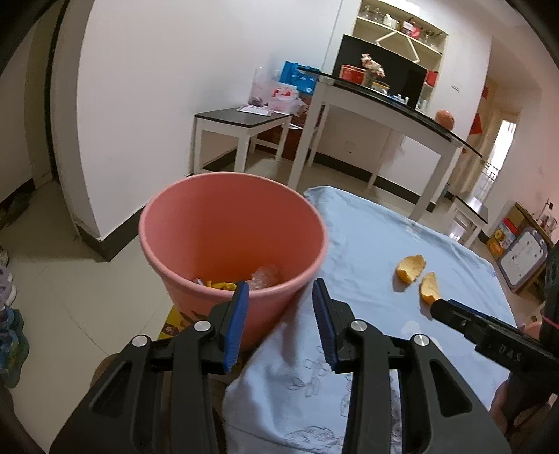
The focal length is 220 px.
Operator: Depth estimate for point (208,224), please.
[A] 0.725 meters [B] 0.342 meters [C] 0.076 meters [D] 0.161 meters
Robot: B
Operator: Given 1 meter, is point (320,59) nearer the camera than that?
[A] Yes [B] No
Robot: B
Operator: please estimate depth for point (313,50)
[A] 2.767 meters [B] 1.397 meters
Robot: B
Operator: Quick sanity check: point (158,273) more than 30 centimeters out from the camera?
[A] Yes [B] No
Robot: B
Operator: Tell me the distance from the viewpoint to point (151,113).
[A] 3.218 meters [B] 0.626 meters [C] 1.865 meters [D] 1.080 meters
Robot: B
